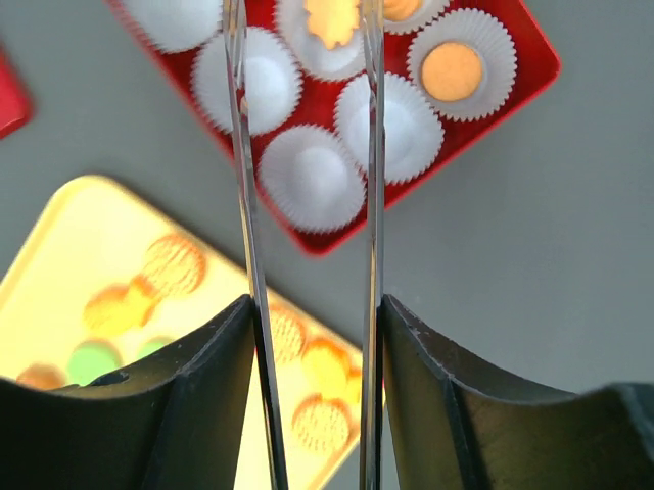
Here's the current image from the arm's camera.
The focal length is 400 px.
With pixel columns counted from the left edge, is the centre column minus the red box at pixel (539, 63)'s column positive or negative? negative
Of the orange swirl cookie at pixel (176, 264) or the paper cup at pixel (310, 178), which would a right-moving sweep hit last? the paper cup
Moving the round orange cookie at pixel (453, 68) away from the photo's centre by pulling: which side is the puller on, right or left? right
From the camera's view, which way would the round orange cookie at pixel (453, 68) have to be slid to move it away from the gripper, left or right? right
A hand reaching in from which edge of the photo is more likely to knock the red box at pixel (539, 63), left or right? right
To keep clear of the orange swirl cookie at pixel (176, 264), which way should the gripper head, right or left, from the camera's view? right
